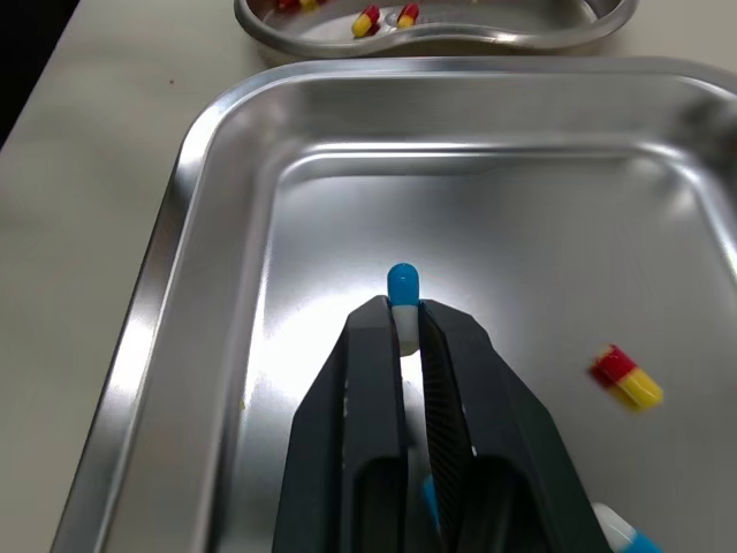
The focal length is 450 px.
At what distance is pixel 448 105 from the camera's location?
0.560 ft

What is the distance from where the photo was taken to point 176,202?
13.7 cm

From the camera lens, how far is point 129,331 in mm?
116

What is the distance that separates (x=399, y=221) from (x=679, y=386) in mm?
104

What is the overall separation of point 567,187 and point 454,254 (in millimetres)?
57

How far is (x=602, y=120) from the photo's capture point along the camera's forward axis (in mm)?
171

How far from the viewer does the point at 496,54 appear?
0.592ft

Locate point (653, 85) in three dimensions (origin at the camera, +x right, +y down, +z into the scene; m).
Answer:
(0.110, -0.074, 0.165)

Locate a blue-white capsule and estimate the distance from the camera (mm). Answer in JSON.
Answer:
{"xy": [402, 282], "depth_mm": 104}

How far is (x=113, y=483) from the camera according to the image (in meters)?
0.098

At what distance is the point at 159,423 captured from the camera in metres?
0.112

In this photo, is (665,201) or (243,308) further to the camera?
(665,201)

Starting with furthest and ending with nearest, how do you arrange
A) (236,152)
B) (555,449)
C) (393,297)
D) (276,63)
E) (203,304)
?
(276,63)
(236,152)
(203,304)
(393,297)
(555,449)

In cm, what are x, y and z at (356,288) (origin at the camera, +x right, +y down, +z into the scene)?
(-0.3, 0.3, 15.0)

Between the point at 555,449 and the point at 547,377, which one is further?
the point at 547,377

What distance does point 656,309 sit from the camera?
0.478 feet

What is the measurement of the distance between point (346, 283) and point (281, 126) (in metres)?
0.069

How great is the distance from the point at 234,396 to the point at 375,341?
0.069 m
